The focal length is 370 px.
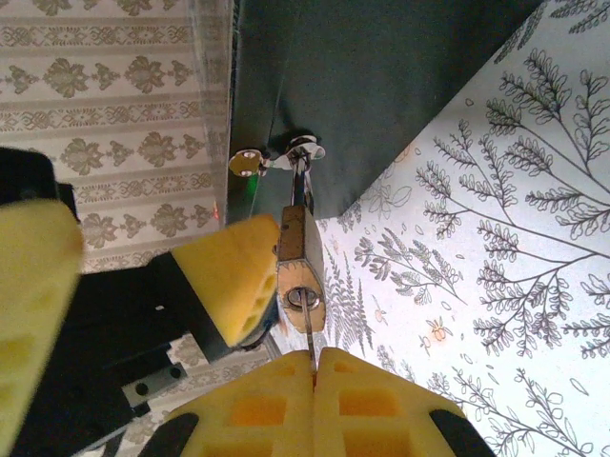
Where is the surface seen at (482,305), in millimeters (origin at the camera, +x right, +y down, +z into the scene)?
(68, 30, 144)

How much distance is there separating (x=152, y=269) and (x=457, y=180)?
0.15 meters

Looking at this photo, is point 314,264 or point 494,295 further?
point 494,295

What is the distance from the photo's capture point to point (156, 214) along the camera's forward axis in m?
0.74

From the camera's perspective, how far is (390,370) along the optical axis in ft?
0.77

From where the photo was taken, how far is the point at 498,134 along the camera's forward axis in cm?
12.4

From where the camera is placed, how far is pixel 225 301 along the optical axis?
173 millimetres

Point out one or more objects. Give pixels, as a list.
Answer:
- key (310, 333)

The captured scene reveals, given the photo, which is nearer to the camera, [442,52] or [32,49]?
[442,52]

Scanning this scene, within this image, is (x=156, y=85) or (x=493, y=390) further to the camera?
(x=156, y=85)

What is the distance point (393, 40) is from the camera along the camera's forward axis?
0.328 feet

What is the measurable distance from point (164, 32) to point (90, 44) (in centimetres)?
13.4

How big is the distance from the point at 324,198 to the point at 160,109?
2.046ft

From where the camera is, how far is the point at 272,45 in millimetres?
90

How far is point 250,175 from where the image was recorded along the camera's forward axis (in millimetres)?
158

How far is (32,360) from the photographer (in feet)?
0.26

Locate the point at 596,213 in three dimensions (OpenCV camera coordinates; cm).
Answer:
(7.6, -0.4, 9.7)

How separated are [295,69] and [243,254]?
9.1 centimetres
